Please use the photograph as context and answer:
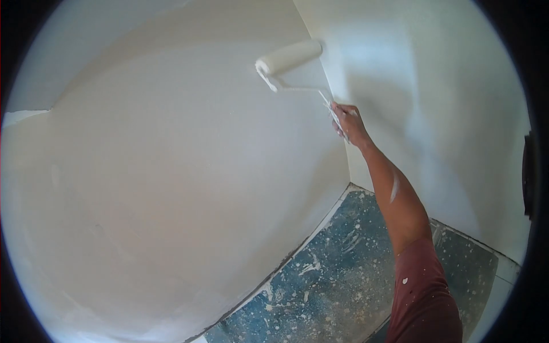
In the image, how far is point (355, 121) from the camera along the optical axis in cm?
39.1

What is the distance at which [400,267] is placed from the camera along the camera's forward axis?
192mm

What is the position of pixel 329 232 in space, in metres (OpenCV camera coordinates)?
(0.281, 0.259, 0.757)

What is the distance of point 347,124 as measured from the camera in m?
0.398

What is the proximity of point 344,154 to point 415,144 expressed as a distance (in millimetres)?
342

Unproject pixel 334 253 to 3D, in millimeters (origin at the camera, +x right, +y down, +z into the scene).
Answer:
(284, 336, 674)

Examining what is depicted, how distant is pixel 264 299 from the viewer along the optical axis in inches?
25.20

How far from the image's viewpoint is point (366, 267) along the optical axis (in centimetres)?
55.4

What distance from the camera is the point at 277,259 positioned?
0.706 metres

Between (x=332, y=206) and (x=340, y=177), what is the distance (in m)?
0.153

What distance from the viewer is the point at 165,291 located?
0.410 meters

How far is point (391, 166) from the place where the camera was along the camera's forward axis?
0.322 meters

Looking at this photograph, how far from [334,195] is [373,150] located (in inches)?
19.40

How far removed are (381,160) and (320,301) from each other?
57.6 centimetres

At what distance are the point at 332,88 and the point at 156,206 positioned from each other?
2.261ft

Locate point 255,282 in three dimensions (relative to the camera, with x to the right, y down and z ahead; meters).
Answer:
(-0.056, 0.464, 0.666)

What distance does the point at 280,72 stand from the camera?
411 mm

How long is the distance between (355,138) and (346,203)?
50.6 centimetres
